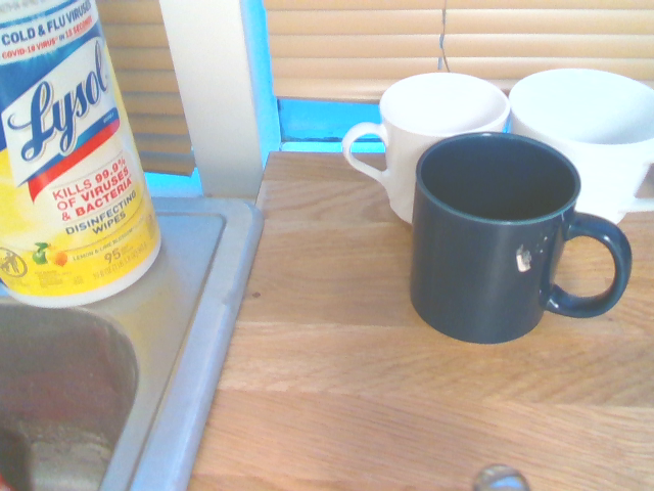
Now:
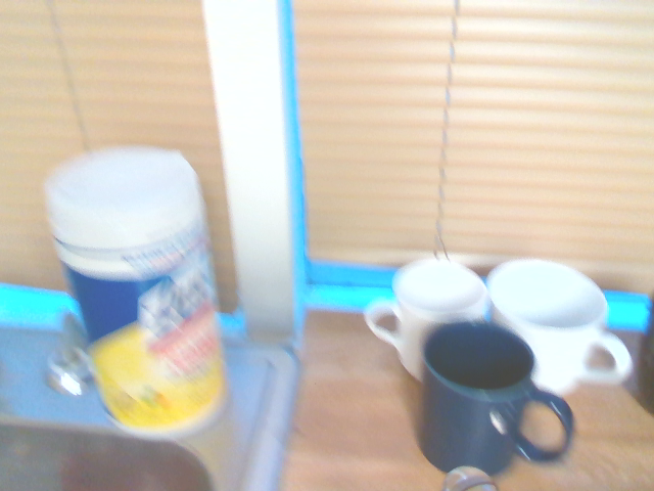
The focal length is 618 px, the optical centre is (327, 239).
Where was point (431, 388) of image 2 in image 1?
[428, 220]
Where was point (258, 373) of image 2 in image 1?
[204, 228]
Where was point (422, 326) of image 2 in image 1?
[417, 150]
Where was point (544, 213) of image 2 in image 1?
[579, 13]
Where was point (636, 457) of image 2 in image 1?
out of view
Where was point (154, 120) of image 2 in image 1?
out of view
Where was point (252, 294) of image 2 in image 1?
[209, 144]
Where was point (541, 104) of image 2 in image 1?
out of view
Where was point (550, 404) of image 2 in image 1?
[600, 236]
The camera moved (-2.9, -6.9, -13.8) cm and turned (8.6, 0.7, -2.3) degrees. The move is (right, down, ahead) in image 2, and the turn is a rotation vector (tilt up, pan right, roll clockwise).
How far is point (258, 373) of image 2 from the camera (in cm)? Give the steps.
In image 1: (204, 228)
Lens distortion: small
Corrected for the turn = (204, 228) rotated by (-8.6, -0.7, 2.3) degrees = (194, 316)
Disparity in x = 194 - 258 = -64 px
Pixels from centre = 194 - 327 = -133 px
Depth = (focal length * move right - pixels from centre * move ahead) / disparity = (618 * (-2.9) - (-133) * (-13.8)) / (-64) = (-1792.2 - 1835.4) / (-64) = -3627.6 / (-64) = 56.7 cm
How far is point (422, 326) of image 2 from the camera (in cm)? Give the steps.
In image 1: (417, 150)
Lens distortion: small
Corrected for the turn = (417, 150) rotated by (-8.6, -0.7, 2.3) degrees = (410, 247)
Disparity in y = 247 - 326 = -79 px
Pixels from centre = 247 - 239 = 8 px
Depth = (focal length * move down - pixels from centre * move ahead) / disparity = (618 * (-6.9) - 8 * (-13.8)) / (-79) = (-4264.2 - (-110.4)) / (-79) = -4153.8 / (-79) = 52.6 cm
